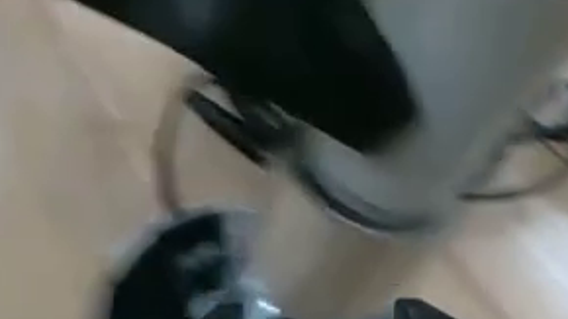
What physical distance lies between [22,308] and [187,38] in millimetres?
109

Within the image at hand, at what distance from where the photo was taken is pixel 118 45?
0.943ft

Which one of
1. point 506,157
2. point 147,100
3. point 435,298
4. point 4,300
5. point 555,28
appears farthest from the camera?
point 506,157

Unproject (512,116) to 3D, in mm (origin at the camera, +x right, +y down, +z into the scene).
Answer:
(36, -7, 103)

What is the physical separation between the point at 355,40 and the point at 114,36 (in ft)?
0.710

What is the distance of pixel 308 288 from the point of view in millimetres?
137

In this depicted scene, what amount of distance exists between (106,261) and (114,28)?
13.9 cm

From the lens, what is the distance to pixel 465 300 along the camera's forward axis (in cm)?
22.6

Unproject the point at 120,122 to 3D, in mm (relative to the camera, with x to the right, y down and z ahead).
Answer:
(-63, -14, 249)

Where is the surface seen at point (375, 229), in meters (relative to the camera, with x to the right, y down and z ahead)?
(0.017, 0.013, 0.121)

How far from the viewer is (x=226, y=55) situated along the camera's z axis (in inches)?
4.07

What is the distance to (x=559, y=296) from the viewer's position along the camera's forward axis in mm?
243

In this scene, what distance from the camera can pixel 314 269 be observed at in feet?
0.436

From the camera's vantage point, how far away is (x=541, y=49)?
0.303 feet

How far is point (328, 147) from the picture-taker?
0.382 ft

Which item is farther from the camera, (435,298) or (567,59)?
(435,298)

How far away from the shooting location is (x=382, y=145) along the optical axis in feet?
0.356

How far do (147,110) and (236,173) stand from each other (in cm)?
4.6

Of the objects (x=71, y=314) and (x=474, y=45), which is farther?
(x=71, y=314)

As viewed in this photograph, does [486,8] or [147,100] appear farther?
[147,100]

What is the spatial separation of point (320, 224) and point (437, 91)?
37 millimetres

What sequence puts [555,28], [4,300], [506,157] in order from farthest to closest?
[506,157], [4,300], [555,28]

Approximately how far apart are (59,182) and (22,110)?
0.040m
